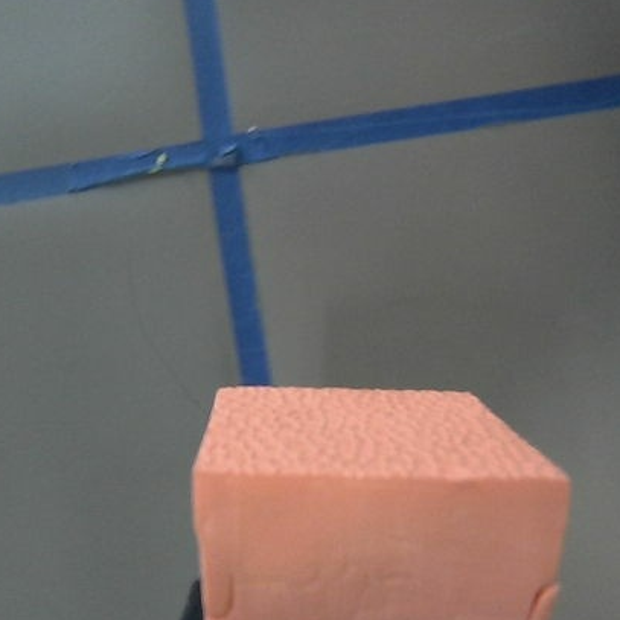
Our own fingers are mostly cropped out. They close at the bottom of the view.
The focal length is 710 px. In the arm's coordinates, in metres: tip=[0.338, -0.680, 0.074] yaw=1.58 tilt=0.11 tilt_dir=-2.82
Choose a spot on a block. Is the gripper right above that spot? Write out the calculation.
Block: pixel (380, 529)
Spot straight below the gripper: (352, 615)
Gap right in the picture ≈ 0.004 m
Gap up in the picture ≈ 0.030 m
Picture right, in the arm's axes = (cos(yaw), sin(yaw)) = (cos(1.58), sin(1.58)) = (-0.009, 1.000)
Picture up, in the arm's axes = (-sin(yaw), cos(yaw)) = (-1.000, -0.009)
Move = gap right · picture right + gap up · picture up = 0.004 · (-0.009, 1.000) + 0.030 · (-1.000, -0.009) = (-0.030, 0.004) m
New position = tip + move = (0.338, -0.680) + (-0.030, 0.004) = (0.308, -0.676) m
Distance to move = √((-0.030)² + 0.004²) = 0.030 m
Lined up (within 0.02 m)? 0.030 ≥ 0.02, so no
